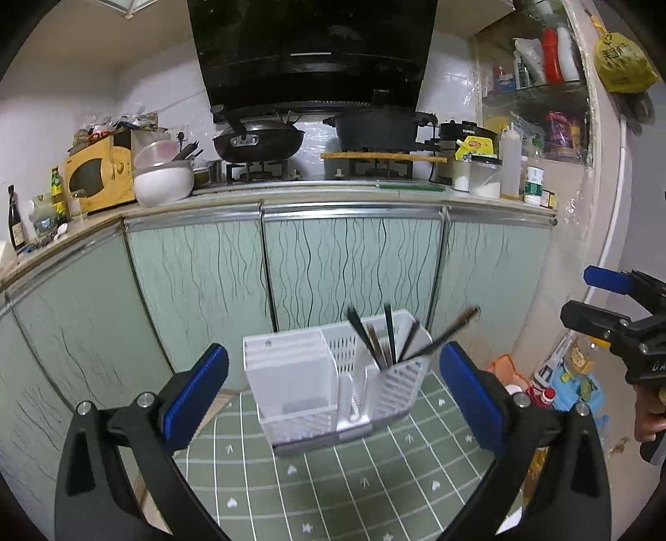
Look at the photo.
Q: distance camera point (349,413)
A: 12.8 in
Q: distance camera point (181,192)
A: 22.9 in
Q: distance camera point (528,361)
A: 28.0 in
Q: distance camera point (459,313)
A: 27.4 in
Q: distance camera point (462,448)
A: 12.3 in
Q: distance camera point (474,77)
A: 32.8 in
